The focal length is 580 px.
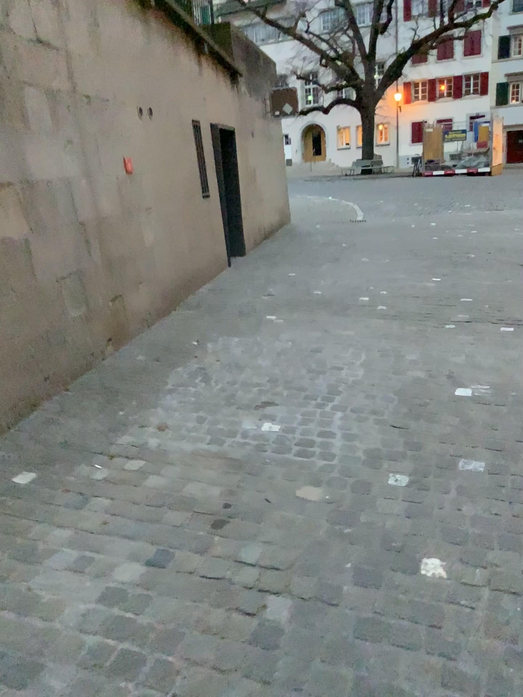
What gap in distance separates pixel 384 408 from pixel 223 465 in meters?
1.04

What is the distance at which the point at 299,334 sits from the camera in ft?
14.9

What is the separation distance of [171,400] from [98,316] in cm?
114

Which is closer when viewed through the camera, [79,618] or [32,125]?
[79,618]

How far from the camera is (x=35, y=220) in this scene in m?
3.43

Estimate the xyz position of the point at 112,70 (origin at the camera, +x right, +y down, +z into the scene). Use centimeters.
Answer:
(-120, -218, 464)

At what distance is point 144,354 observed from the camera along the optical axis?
14.0ft

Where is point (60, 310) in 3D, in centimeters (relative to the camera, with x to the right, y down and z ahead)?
(-128, -19, 367)

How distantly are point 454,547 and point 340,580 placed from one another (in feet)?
1.49

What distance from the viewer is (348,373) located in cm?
374

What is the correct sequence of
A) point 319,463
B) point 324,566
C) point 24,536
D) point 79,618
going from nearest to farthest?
point 79,618
point 324,566
point 24,536
point 319,463

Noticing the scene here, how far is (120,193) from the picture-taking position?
182 inches

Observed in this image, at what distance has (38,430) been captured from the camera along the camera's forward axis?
10.0ft

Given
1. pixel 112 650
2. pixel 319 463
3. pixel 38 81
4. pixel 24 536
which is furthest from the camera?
pixel 38 81

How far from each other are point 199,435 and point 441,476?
1193 mm

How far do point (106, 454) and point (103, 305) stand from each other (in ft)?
5.73

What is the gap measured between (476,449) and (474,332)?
6.21 ft

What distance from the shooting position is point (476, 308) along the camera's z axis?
499cm

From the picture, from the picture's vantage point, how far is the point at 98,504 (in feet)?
7.77

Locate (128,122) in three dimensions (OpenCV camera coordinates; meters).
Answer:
(-1.13, -1.86, 4.91)

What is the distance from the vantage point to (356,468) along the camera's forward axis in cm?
259

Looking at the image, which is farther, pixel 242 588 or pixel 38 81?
pixel 38 81

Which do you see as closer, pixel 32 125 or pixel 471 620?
pixel 471 620
